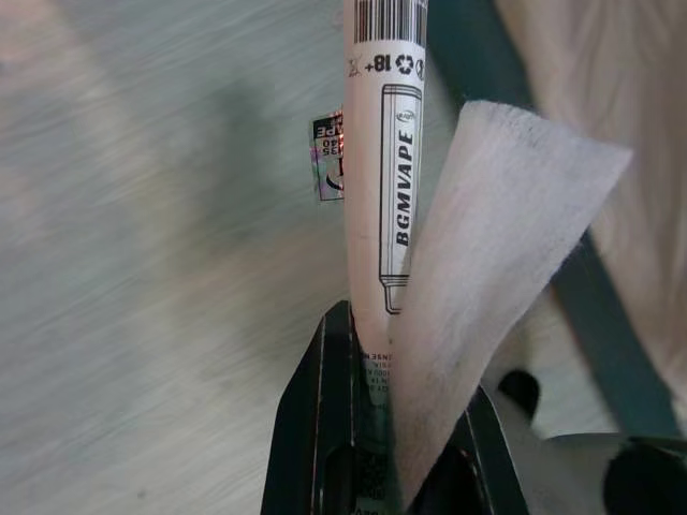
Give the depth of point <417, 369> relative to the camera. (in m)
0.070 metres or so.
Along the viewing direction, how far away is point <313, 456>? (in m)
0.063 metres, roughly.
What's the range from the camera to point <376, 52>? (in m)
0.074 metres from the camera.
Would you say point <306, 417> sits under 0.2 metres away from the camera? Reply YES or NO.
YES
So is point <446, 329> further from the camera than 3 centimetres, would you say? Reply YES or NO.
YES
